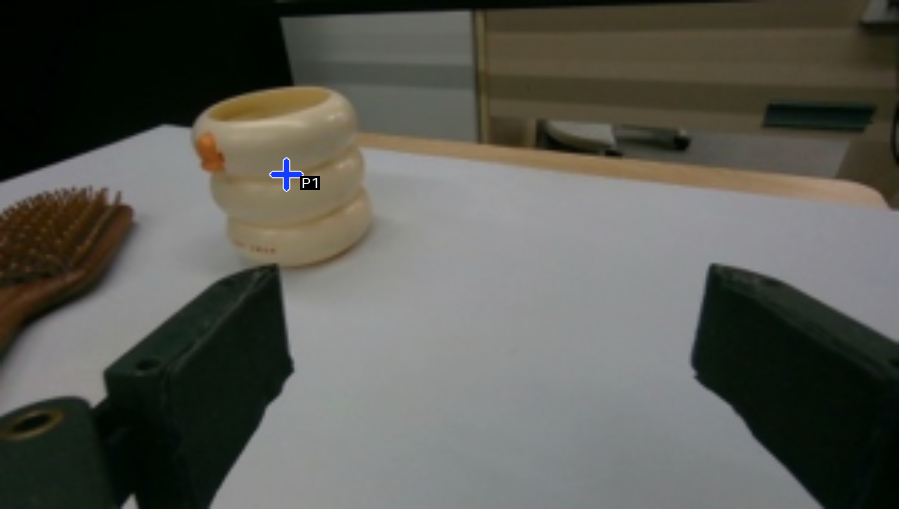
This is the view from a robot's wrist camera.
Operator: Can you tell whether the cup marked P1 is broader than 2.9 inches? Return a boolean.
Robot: true
